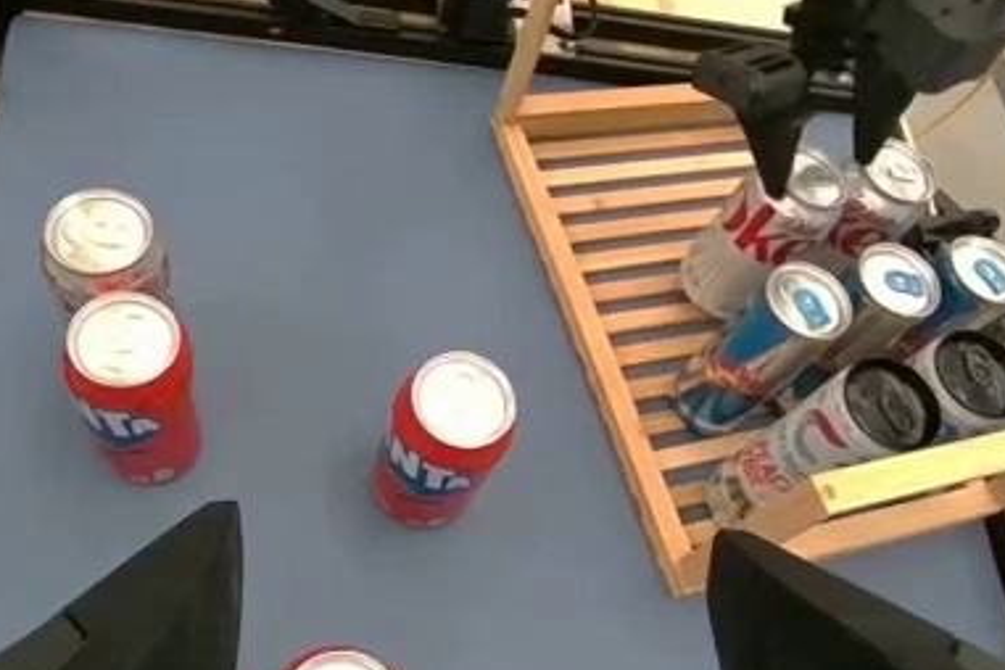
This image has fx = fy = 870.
The red can at (127,338) width (cm)?
5.7
What's the distance from my viewpoint to the red can at (127,338) (cm)?
42.0
Next, the distance between the red can at (127,338) and the silver can at (766,230). Measure in cm.
39.1
depth from camera for the silver can at (766,230)
Measure in cm.
54.5
